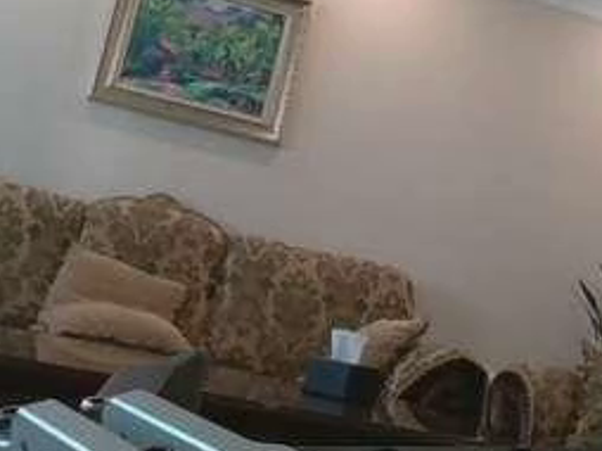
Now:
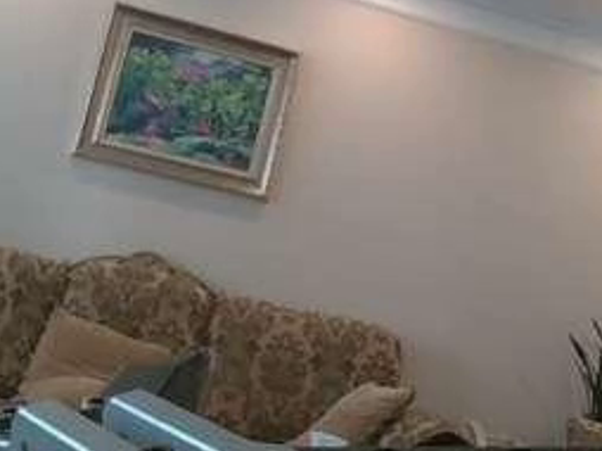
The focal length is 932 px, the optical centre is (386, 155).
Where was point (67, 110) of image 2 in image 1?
[82, 54]
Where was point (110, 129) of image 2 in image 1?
[125, 73]
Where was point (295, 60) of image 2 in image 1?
[306, 8]
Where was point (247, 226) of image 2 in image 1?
[261, 170]
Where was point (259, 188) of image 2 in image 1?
[272, 133]
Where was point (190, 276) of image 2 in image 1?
[204, 217]
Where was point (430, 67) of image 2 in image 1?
[439, 17]
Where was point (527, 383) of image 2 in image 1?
[536, 329]
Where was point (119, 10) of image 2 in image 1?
out of view
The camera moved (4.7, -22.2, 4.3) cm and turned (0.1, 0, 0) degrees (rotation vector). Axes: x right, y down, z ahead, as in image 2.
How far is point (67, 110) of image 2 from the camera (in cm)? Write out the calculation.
Match in image 1: (82, 54)
Lens distortion: small
With the camera's turn undone = (82, 54) rotated by (-0.1, 0, 0) degrees = (82, 56)
Disparity in y = 56 - 110 = -54 px
Pixels from centre = 56 - 155 = -99 px
Depth = (focal length * move down - pixels from centre * move ahead) / disparity = (932 * (-22.2) - (-99) * 4.3) / (-54) = (-20690.4 - (-425.7)) / (-54) = -20264.7 / (-54) = 375.3 cm
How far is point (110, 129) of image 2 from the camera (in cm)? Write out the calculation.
Match in image 1: (125, 73)
Lens distortion: small
With the camera's turn undone = (125, 73) rotated by (-0.1, 0, 0) degrees = (125, 75)
Disparity in y = 75 - 129 = -54 px
Pixels from centre = 75 - 155 = -80 px
Depth = (focal length * move down - pixels from centre * move ahead) / disparity = (932 * (-22.2) - (-80) * 4.3) / (-54) = (-20690.4 - (-344)) / (-54) = -20346.4 / (-54) = 376.8 cm
